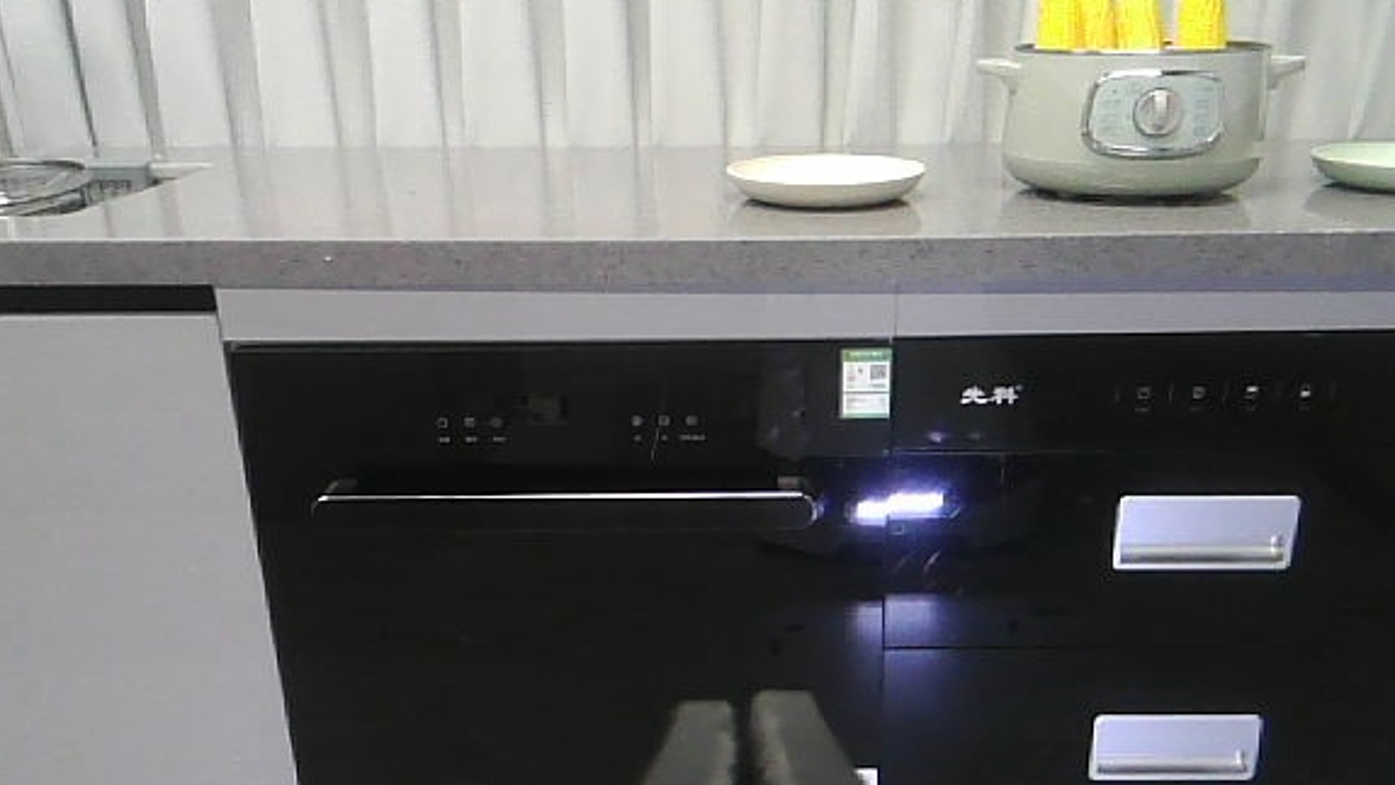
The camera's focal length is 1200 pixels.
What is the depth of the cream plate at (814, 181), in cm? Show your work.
Actual span ~ 17.3 cm
Opposite edges: (732, 181), (917, 181)
Span in pixels = 917 - 732 = 185 px
Distance = focal length * actual span / span in pixels = 1200 * 17.3 / 185 = 112.2 cm
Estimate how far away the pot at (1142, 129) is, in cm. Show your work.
Actual span ~ 12.3 cm
Opposite edges: (1140, 51), (1144, 195)
Span in pixels = sqrt((1144 - 1140)**2 + (195 - 51)**2) = 144 px
Distance = focal length * actual span / span in pixels = 1200 * 12.3 / 144 = 102.5 cm
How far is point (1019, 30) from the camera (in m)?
1.53
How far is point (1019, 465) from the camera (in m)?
1.09
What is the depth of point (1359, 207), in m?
1.08
